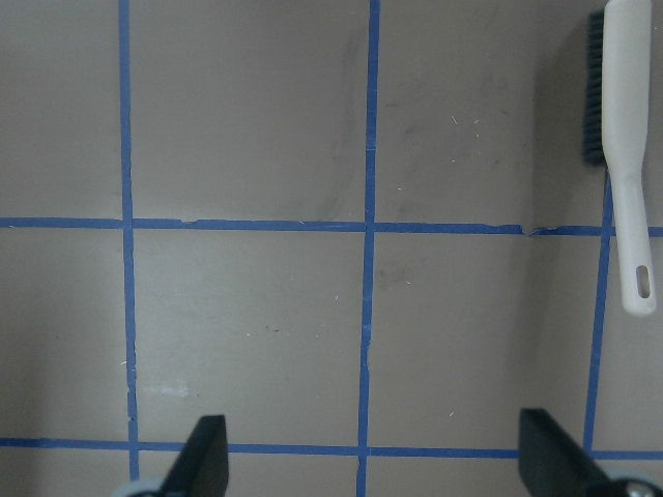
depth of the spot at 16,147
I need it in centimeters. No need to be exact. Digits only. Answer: 48
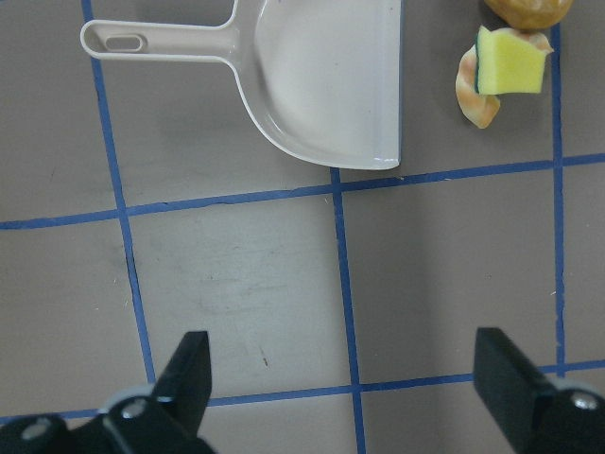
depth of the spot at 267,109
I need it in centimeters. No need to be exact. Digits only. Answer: 46
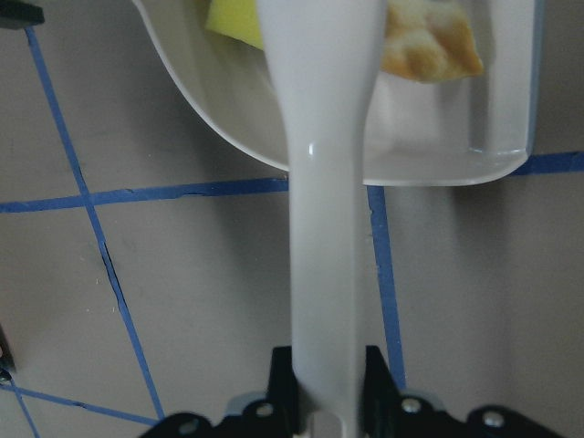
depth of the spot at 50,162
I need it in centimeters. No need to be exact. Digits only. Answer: 35
